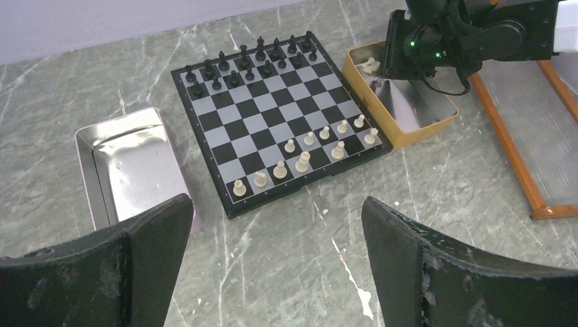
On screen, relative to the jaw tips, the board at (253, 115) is higher.
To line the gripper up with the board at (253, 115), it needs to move 0.05 metres to the left.
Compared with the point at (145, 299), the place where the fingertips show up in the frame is higher.
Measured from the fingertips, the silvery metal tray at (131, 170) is 0.37 metres away.
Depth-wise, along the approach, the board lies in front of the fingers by 0.28 metres.
